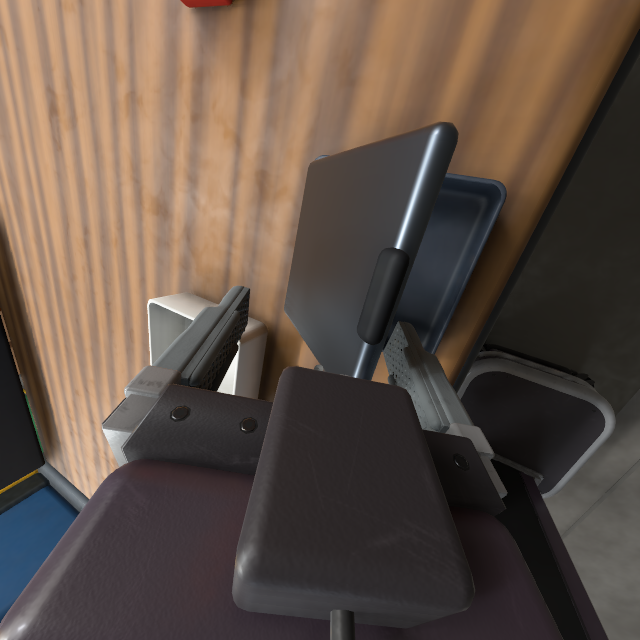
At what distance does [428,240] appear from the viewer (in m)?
0.186

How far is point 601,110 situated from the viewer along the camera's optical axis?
0.164 m

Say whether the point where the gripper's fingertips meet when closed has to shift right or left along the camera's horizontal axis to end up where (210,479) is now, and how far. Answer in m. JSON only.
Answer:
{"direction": "left", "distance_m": 0.024}

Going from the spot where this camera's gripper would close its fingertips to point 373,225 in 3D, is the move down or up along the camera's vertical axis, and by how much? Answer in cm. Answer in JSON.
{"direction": "up", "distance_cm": 4.1}

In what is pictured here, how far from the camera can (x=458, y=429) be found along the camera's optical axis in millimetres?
89

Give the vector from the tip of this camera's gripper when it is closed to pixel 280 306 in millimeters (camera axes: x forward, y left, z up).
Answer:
(101, 43, 16)

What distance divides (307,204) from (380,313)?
0.115 metres

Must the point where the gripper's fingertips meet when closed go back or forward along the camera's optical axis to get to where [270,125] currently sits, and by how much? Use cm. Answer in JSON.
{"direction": "forward", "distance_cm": 5.3}

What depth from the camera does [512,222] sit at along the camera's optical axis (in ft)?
0.546

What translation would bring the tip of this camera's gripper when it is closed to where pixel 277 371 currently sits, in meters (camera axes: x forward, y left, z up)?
(0.127, 0.051, -0.060)

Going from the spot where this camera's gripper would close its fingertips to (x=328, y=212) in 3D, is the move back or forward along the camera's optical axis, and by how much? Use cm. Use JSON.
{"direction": "back", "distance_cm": 2.2}

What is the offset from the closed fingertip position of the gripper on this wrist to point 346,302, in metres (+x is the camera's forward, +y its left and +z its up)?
(-0.042, -0.012, 0.010)

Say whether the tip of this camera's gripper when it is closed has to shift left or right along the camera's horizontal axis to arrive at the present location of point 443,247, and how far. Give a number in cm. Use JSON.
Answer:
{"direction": "right", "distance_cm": 9.3}

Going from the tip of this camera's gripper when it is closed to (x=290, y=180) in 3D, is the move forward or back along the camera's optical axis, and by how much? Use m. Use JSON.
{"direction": "forward", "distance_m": 0.060}

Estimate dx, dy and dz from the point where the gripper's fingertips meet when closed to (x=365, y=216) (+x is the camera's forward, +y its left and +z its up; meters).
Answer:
(-0.054, -0.019, 0.047)

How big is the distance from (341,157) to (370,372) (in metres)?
0.110

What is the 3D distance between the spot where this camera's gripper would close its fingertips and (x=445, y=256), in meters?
0.111

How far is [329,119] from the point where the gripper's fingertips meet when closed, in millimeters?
166

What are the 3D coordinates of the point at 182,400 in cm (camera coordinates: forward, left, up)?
(6.6, 3.8, -2.2)

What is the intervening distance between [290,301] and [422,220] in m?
0.124
